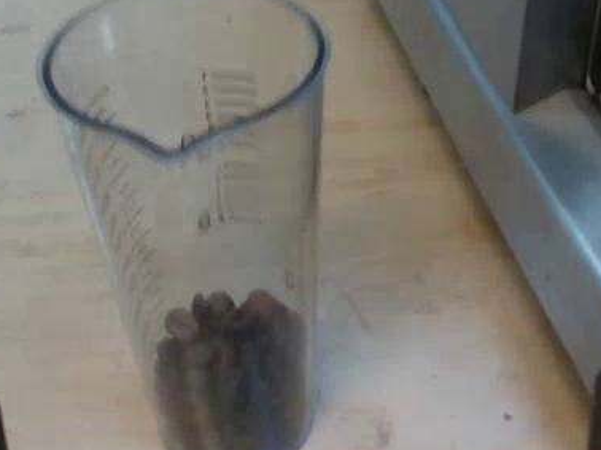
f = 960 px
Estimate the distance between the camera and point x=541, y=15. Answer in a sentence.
I'd say 245 millimeters.
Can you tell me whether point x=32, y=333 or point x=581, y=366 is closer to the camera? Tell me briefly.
Closer: point x=581, y=366
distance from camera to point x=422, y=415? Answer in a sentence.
The depth is 250 millimeters.
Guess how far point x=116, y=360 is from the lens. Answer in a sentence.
Point x=116, y=360 sits about 267 millimeters away.
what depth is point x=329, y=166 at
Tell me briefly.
Roughly 327 millimeters.
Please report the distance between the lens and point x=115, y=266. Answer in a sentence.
It's about 193 millimeters away.
